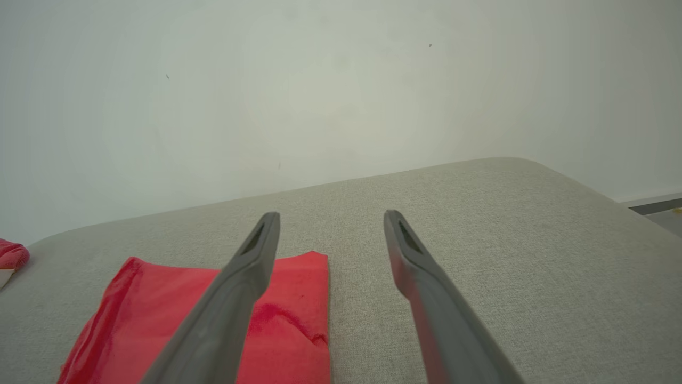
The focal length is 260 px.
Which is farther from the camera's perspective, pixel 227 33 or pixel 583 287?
pixel 227 33

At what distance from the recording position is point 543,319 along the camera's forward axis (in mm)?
192

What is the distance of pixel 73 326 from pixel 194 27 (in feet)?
1.840

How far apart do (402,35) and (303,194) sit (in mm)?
387

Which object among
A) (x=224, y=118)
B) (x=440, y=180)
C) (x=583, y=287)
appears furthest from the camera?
(x=224, y=118)

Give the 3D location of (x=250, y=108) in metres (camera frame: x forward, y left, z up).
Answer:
(0.589, 0.206, 0.233)

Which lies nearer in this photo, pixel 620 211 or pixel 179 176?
pixel 620 211

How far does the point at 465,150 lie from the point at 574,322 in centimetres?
51.8

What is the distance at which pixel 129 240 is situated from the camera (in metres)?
0.401

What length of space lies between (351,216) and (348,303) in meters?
0.140

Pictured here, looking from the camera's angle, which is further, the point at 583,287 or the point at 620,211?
the point at 620,211

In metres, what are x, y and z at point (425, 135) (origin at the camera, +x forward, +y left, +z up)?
(0.616, -0.198, 0.179)

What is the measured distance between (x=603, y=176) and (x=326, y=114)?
0.736 meters

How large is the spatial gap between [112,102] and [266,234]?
0.746 meters

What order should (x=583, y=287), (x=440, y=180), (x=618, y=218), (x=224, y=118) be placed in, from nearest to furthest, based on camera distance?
(x=583, y=287) < (x=618, y=218) < (x=440, y=180) < (x=224, y=118)

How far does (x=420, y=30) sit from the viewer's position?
523 mm

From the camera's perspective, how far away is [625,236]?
0.247 meters

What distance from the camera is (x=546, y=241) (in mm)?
256

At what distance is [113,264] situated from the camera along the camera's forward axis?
34.3 centimetres

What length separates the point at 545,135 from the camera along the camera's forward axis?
2.017 feet

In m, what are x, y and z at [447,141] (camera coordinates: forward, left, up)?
(0.622, -0.252, 0.167)

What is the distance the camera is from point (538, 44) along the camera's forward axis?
0.529m

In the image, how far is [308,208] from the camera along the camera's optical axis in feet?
1.285
